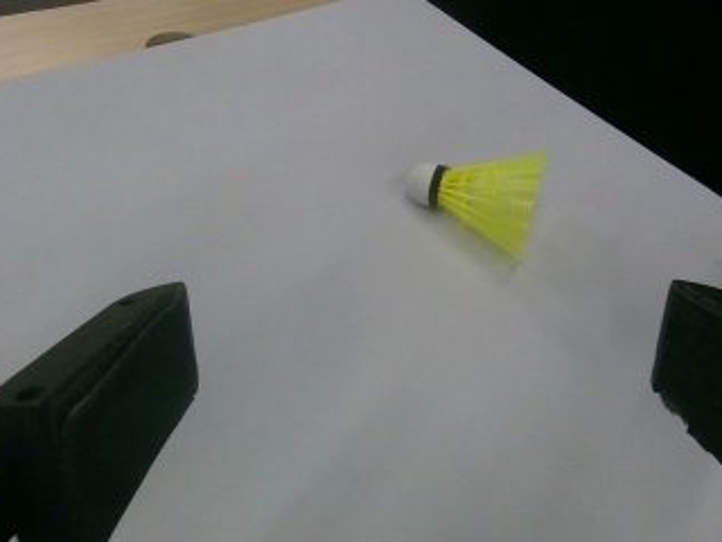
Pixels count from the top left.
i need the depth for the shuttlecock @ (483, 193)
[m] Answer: Depth: 0.283 m.
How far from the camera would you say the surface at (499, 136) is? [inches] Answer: It's 14.9 in away.
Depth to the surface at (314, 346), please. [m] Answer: Somewhere near 0.241 m.
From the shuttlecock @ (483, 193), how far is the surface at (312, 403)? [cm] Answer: Roughly 15.3 cm in a straight line.
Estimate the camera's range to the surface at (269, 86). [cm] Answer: About 35.1 cm from the camera.
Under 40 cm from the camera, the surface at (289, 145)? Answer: Yes.
